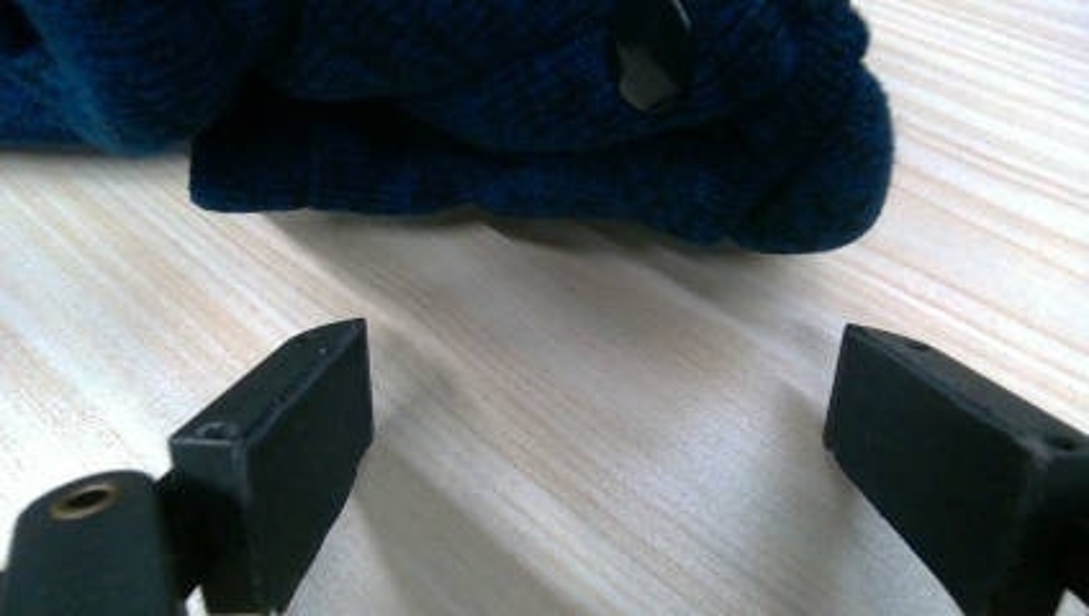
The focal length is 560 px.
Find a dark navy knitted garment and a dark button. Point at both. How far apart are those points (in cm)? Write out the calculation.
Dark navy knitted garment: at (486, 68), depth: about 8.2 cm
Dark button: at (651, 29), depth: about 7.5 cm
Offset across the image: about 2.3 cm
Depth offset = 8.2 - 7.5 = 0.7 cm
Straight-line distance = sqrt(offset across the image^2 + depth offset^2) = sqrt(2.3^2 + 0.7^2) = 2.4 cm
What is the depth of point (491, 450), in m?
0.102
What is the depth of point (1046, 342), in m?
0.111
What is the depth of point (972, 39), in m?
0.155
